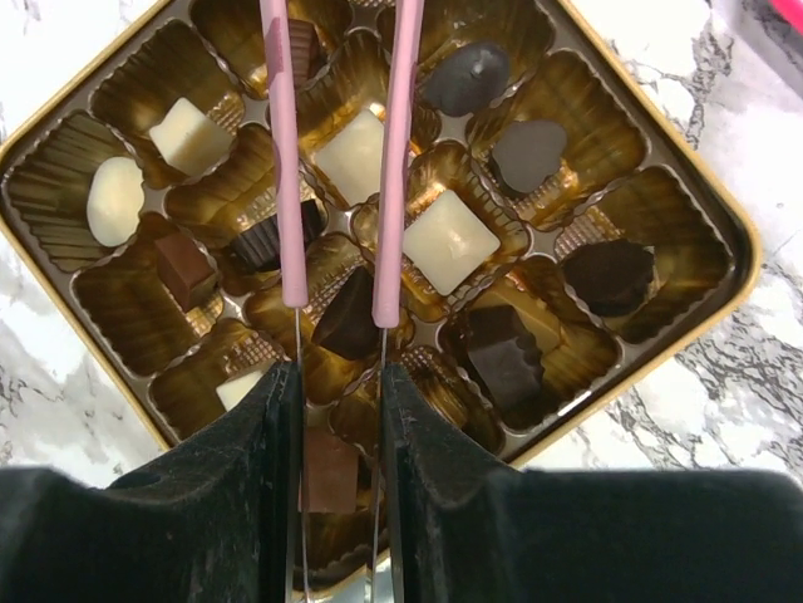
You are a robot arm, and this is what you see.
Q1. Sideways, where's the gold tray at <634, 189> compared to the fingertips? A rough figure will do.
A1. right by 0.09 m

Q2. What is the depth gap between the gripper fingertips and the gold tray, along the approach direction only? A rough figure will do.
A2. 0.06 m

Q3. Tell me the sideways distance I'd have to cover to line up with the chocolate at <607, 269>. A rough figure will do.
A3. right by 0.09 m

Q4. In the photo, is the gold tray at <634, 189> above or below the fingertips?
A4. above

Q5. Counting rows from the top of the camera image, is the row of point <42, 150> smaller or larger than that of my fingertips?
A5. smaller

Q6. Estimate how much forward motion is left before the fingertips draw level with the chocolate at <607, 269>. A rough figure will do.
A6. 0.04 m

